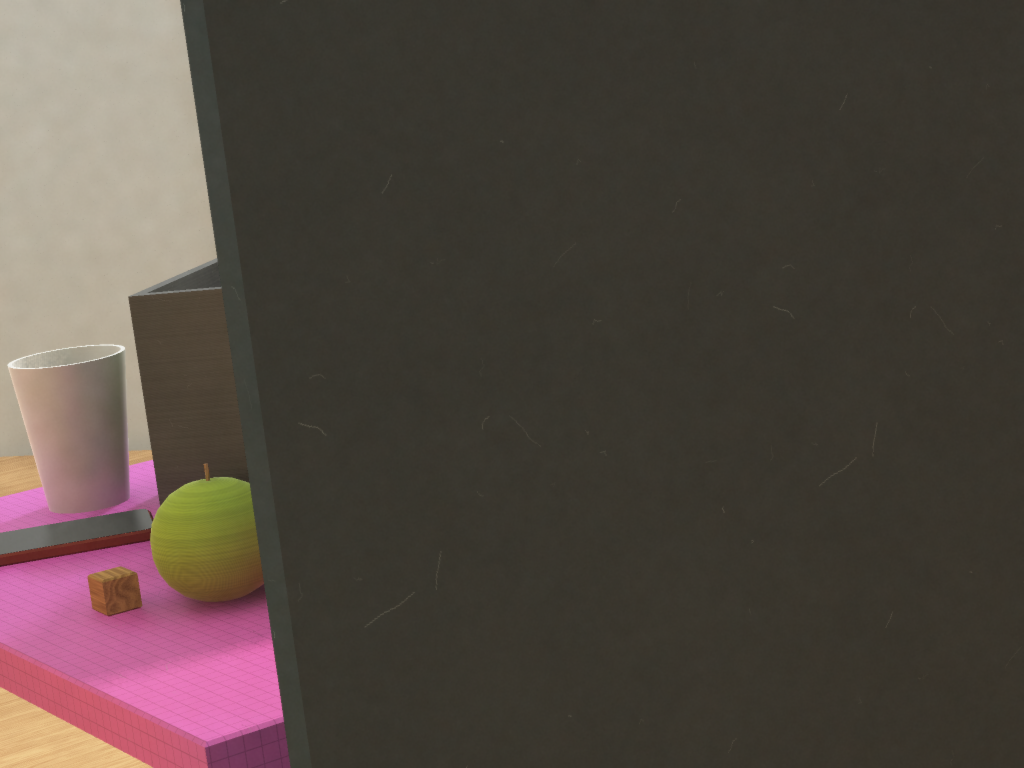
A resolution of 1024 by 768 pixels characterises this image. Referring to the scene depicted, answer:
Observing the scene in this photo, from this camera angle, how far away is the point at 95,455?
156.1cm

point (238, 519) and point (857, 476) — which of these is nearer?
point (857, 476)

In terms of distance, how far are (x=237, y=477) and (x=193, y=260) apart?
13.424 ft

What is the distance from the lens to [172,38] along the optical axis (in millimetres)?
5322

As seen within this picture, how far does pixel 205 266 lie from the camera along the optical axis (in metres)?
1.508

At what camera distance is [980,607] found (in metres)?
1.168

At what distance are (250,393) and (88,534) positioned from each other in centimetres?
59.0

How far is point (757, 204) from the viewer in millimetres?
1053

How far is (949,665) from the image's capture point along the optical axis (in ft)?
3.800

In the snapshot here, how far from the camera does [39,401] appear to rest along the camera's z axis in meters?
1.548

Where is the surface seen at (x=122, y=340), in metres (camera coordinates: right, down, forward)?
(-0.991, -0.111, 5.545)

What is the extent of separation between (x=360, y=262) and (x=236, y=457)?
499 millimetres

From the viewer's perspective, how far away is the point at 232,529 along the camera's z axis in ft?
4.134

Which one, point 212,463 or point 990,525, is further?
point 212,463

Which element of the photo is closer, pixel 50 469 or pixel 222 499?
pixel 222 499

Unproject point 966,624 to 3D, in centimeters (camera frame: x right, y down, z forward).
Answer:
(24.3, 12.8, 116.3)

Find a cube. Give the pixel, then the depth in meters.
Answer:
(114, 591), 1.290 meters

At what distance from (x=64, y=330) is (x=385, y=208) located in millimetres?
4785
